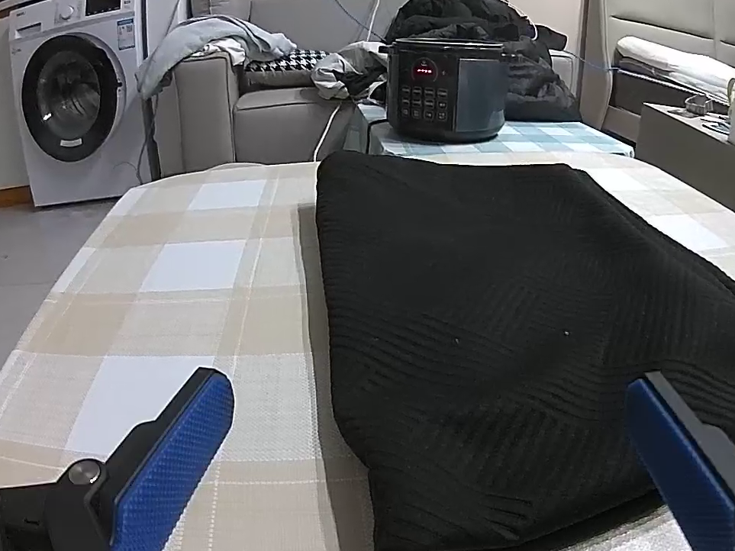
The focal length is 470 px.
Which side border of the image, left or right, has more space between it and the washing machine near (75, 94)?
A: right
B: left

A: right

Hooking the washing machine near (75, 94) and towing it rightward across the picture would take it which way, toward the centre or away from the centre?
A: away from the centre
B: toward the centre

B: toward the centre

